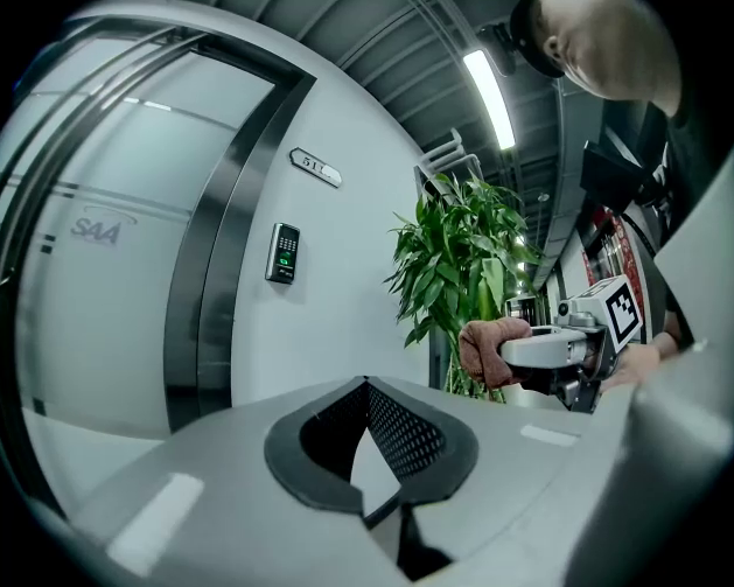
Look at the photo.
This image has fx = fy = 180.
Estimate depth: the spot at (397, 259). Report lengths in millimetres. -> about 847 millimetres
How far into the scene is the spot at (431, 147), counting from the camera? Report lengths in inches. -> about 74.4 inches
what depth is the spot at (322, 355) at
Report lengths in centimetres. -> about 57.0 centimetres
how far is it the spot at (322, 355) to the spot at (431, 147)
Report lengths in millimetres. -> about 2740 millimetres
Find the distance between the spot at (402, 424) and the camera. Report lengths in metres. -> about 0.072 metres
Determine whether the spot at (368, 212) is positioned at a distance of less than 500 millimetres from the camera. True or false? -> false
